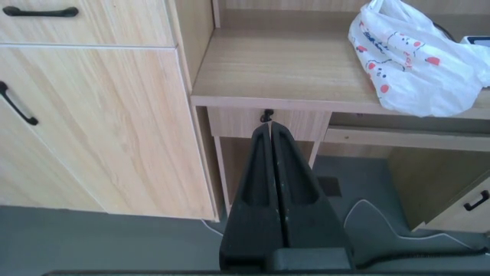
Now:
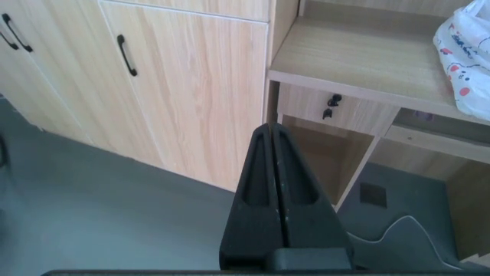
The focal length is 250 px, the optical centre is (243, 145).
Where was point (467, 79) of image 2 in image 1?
[384, 76]
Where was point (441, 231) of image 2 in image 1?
[391, 207]
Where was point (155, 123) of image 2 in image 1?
[80, 169]
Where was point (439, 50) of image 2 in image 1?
[356, 48]
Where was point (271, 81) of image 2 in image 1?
[197, 107]
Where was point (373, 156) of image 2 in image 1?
[320, 148]
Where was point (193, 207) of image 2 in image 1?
[148, 247]
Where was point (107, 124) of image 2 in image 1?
[20, 180]
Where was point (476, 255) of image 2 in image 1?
[423, 223]
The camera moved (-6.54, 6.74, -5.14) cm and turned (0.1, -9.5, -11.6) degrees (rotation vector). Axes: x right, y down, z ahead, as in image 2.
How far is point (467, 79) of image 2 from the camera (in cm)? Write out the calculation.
In image 1: (384, 76)
Lens distortion: small
Without the rotation = (384, 76) rotated by (-0.1, 9.5, 11.6) degrees = (458, 106)
Disparity in y = 106 − 79 = 27 px
Pixels from centre = 106 − 145 = -39 px
Depth = (focal length × move down − pixels from centre × move ahead) ÷ disparity = (250 × 6.74 − (-39) × (-5.14)) ÷ 27 = (1685 − 200.46) ÷ 27 = 1484.54 ÷ 27 = 55.0 cm
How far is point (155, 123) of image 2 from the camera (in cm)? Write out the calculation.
In image 1: (80, 169)
Lens distortion: small
Without the rotation = (80, 169) rotated by (-0.1, 9.5, 11.6) degrees = (132, 141)
Disparity in x = 132 − 155 = -23 px
Pixels from centre = 132 − 243 = -111 px
Depth = (focal length × move right − pixels from centre × move ahead) ÷ disparity = (250 × (-6.54) − (-111) × (-5.14)) ÷ (-23) = (-1635 − 570.54) ÷ (-23) = -2205.54 ÷ (-23) = 95.9 cm
